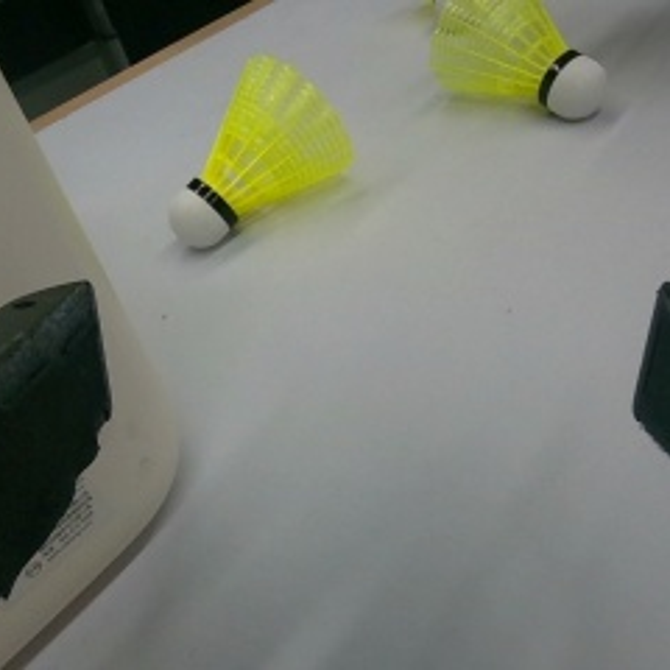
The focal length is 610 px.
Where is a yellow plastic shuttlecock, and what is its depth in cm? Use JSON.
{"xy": [503, 57], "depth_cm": 28.5}
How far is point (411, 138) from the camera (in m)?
0.311
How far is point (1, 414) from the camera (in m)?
0.069
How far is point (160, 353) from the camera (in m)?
0.222
